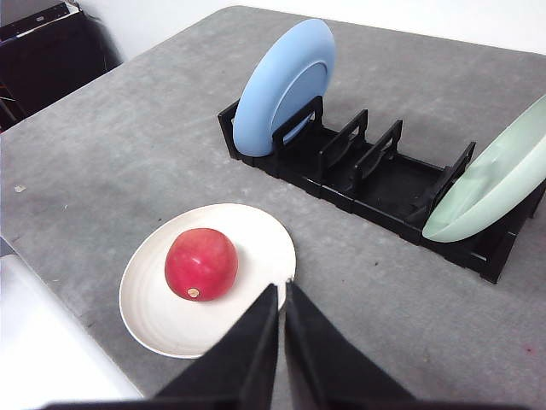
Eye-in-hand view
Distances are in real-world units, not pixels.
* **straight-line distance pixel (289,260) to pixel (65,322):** 27.1 centimeters
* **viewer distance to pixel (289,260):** 44.4 centimeters
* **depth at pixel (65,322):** 45.1 centimeters
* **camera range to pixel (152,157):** 64.5 centimeters
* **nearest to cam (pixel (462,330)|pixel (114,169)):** pixel (462,330)
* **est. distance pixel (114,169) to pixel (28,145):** 22.6 centimeters
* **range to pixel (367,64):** 74.4 centimeters
